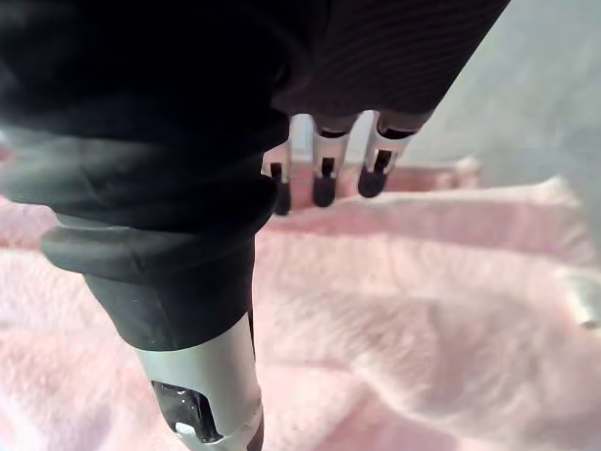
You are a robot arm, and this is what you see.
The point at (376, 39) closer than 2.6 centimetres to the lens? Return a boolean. false
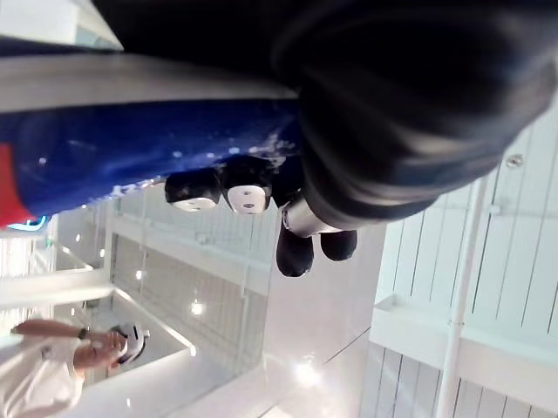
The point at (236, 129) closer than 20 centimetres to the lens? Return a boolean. true
